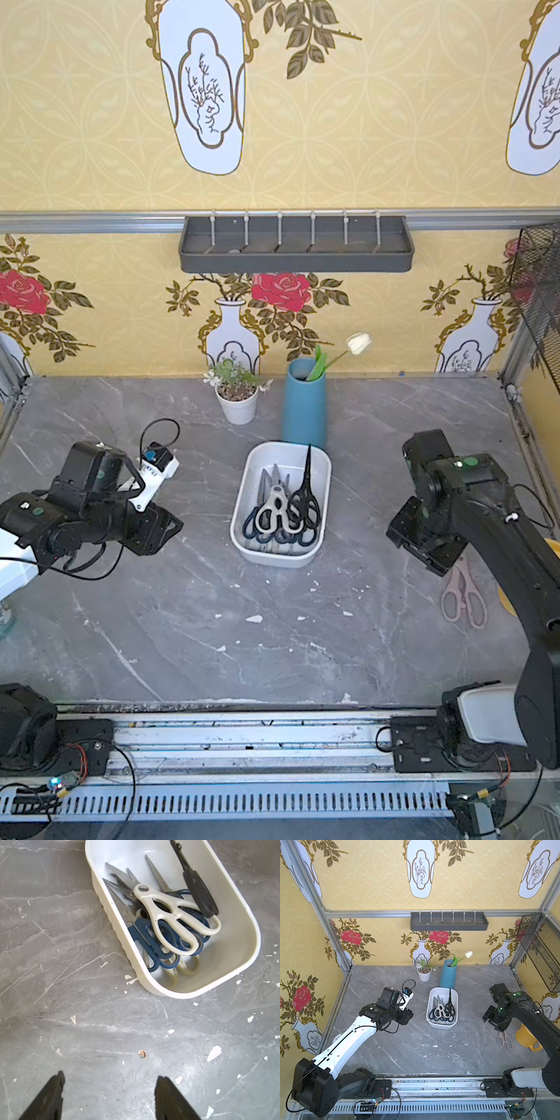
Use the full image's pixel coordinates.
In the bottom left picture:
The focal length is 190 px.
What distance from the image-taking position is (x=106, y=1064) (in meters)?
0.237

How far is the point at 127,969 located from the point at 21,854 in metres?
0.239

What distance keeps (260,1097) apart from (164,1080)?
0.262 m

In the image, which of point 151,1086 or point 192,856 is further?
point 192,856

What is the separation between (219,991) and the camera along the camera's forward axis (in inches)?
11.93

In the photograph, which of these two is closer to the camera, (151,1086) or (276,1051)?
(151,1086)

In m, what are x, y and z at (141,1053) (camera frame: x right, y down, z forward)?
(0.000, 0.093, 0.253)

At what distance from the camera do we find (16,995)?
22.2 centimetres

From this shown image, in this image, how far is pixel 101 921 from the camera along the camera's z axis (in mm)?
278

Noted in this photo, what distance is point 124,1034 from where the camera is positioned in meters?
0.252

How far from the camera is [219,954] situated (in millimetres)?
294

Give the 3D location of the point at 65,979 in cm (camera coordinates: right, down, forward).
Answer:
(-10.6, -0.1, 24.5)

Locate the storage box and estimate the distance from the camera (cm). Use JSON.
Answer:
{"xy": [238, 942], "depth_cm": 27.2}

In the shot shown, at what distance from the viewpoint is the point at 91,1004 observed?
0.248m

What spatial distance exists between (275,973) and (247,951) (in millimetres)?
111

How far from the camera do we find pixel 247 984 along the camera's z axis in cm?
31.8

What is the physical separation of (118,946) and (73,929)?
7.1 centimetres

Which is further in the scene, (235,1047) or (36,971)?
(235,1047)
